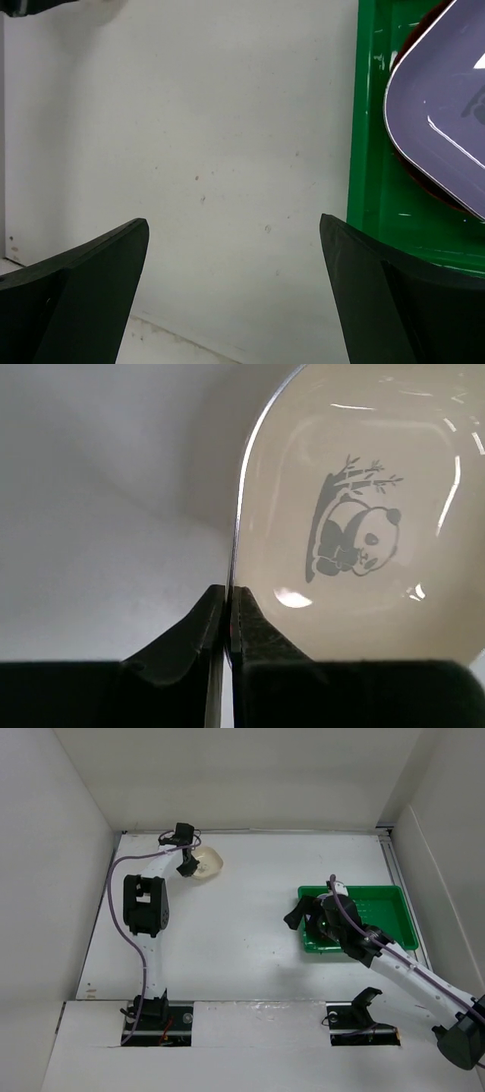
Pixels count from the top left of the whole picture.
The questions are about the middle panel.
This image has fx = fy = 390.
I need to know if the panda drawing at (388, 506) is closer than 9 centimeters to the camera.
No.
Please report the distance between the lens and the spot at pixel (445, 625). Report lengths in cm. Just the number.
19.8
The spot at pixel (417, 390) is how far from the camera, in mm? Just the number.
159
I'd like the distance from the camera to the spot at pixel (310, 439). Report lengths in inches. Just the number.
6.3
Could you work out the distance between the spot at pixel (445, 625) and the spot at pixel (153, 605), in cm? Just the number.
14.9
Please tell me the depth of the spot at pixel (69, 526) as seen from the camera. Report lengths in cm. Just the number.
16.0
